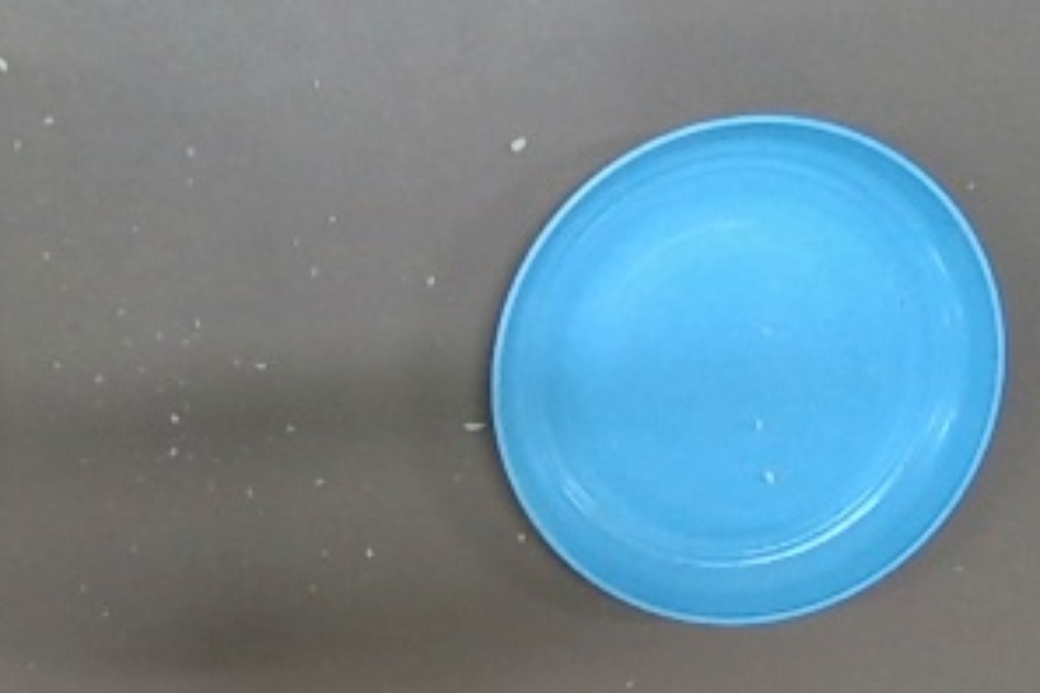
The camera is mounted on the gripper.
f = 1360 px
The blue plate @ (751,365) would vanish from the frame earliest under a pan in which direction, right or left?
left
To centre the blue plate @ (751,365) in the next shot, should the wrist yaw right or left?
right
